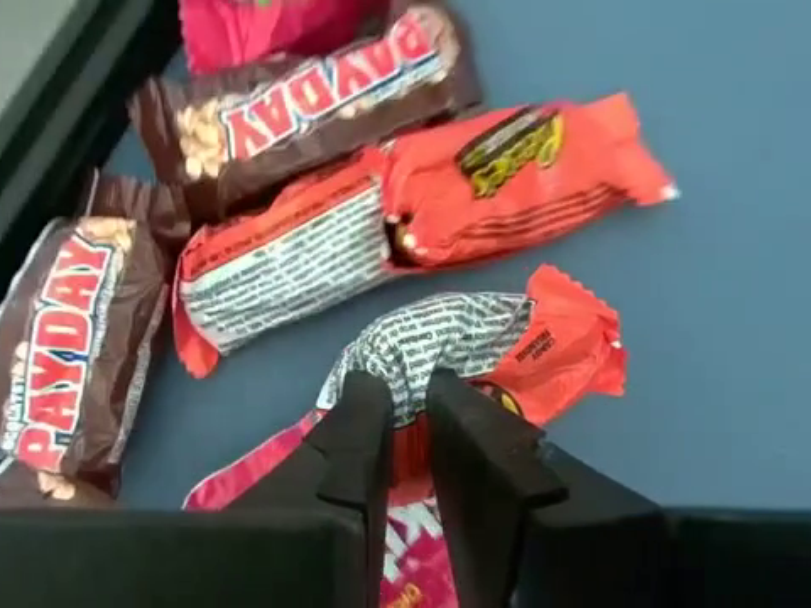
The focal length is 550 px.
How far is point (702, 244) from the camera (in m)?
0.145
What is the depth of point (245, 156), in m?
0.133
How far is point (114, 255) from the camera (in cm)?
13.1
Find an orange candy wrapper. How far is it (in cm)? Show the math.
Pixel: (506, 176)
Edges: (506, 110), (543, 242)
Apparent size = sqrt((543 - 506)^2 + (242 - 110)^2) = 137 px
Physical size: about 3.4 cm
Distance from the camera = focal length * physical size / apparent size = 550 * 3.4 / 137 = 13.6 cm
